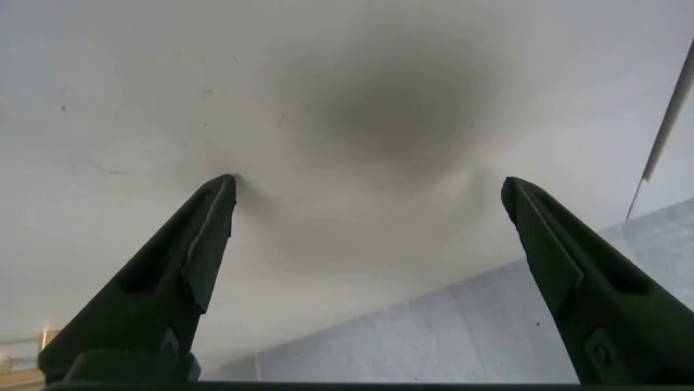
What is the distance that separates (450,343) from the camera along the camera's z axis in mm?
642

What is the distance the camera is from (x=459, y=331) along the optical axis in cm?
63.8

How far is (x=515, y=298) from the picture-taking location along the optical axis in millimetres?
593

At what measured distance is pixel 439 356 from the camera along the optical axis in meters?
0.648

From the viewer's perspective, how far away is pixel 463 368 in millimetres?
621

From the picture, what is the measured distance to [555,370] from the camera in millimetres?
543

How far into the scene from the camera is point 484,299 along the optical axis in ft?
2.040

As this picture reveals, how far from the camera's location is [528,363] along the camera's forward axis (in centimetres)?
56.5

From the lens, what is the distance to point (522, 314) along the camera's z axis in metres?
0.584
